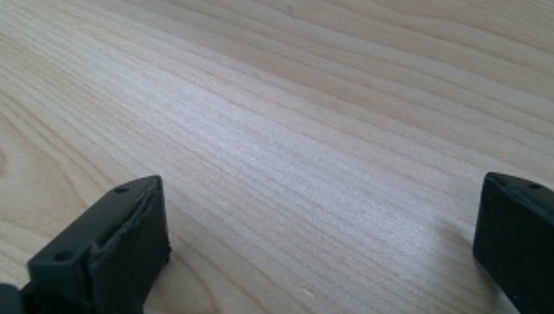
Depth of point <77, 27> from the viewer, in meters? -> The depth is 0.146 m.
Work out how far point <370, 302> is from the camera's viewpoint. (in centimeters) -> Point <370, 302> sits about 9.6 cm away.
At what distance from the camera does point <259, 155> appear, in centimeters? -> Looks like 11.7 cm.
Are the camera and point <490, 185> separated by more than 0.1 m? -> nope
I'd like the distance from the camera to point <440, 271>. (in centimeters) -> Point <440, 271> sits about 9.9 cm away.
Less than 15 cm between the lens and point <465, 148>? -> yep
